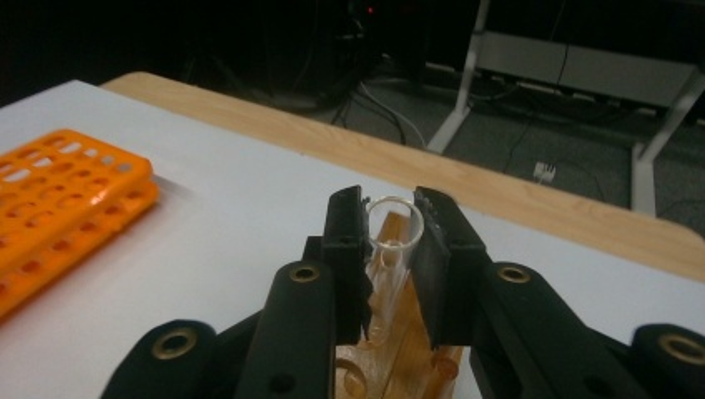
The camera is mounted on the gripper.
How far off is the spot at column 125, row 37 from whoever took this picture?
About 125.0 cm
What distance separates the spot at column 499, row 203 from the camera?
About 37.9 cm
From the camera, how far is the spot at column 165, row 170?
About 37.9 cm
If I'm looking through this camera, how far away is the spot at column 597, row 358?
About 4.9 cm
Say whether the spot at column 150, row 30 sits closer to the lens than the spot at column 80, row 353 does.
No
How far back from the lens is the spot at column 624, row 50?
About 152.8 cm
